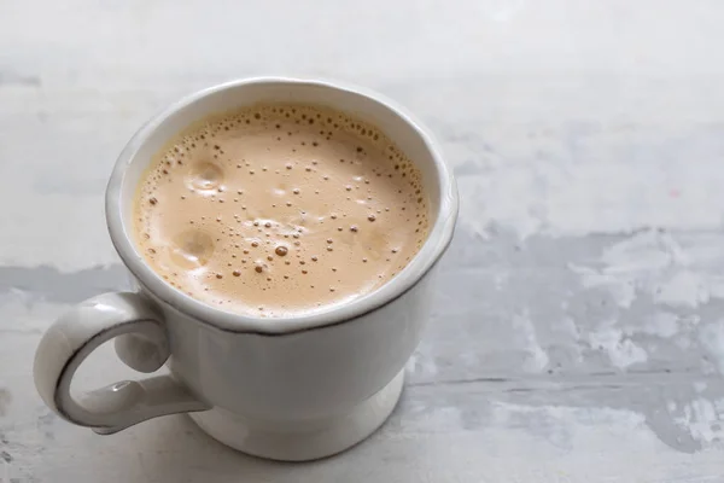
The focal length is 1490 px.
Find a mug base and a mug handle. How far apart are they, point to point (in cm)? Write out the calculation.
Mug base: at (302, 432), depth ≈ 42.4 cm
Mug handle: at (128, 349), depth ≈ 39.7 cm
Gap across the image ≈ 5.2 cm
Depth gap = 42.4 − 39.7 = 2.7 cm
Distance = √(gap across the image² + depth gap²) = √(5.2² + 2.7²) = 5.9 cm
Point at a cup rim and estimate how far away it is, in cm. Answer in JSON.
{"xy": [296, 320], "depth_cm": 36.9}
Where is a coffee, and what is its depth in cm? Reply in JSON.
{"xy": [279, 210], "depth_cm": 41.7}
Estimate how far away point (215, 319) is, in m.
0.371
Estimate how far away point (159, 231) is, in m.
0.410
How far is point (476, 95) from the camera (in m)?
0.544
